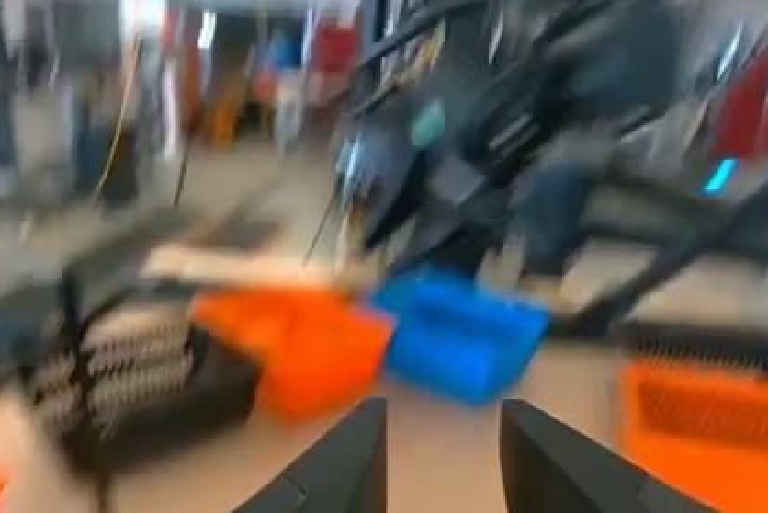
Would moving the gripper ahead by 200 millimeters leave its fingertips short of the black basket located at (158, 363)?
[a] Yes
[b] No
[a]
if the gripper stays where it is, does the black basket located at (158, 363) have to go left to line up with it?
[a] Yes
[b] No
[b]
